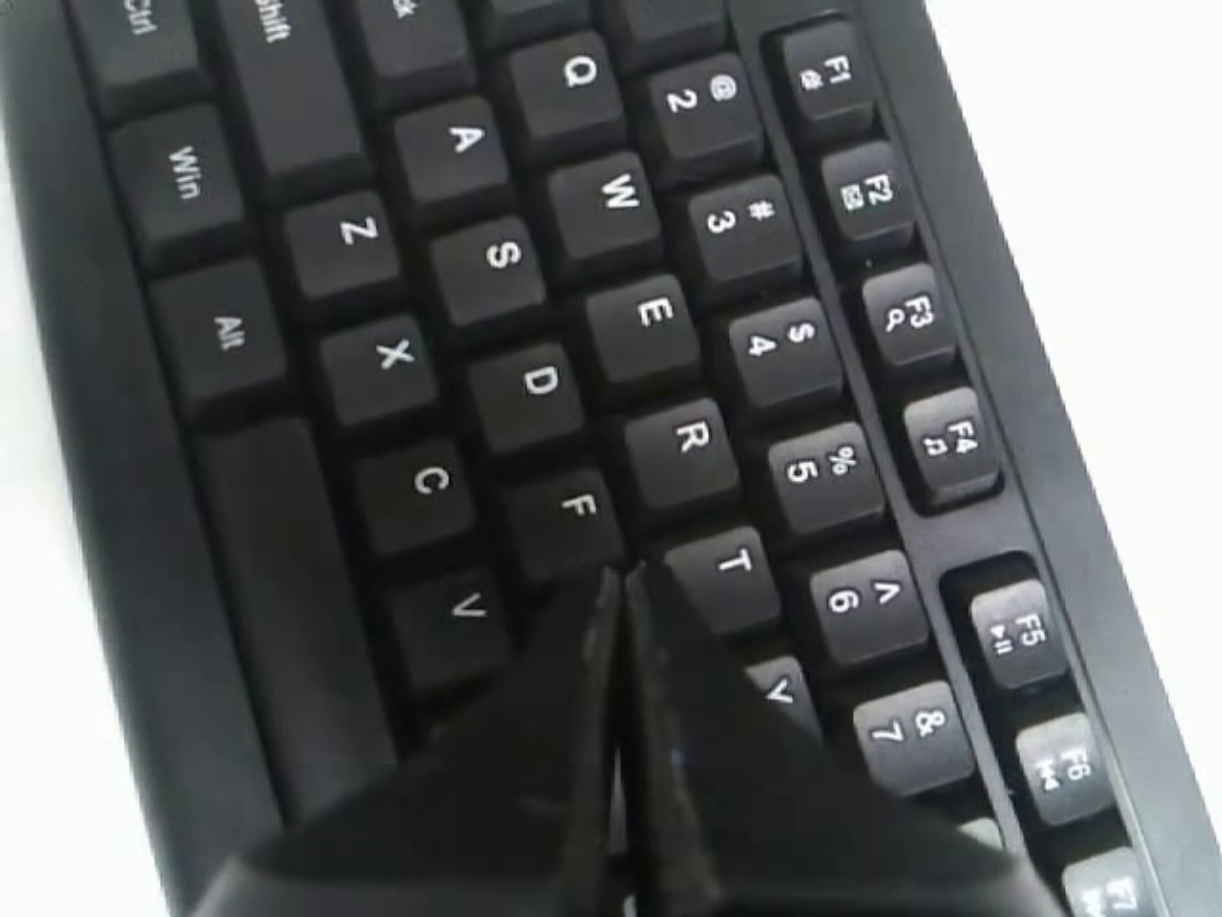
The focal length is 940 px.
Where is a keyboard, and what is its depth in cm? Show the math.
Pixel: (342, 249)
Edges: (69, 458), (1079, 458)
Span in the image = 1079 − 69 = 1010 px
Actual span ≈ 14.6 cm
Distance = focal length × actual span / span in the image = 940 × 14.6 / 1010 = 13.6 cm
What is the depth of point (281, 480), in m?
0.133
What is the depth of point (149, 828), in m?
0.134
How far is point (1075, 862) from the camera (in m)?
0.131
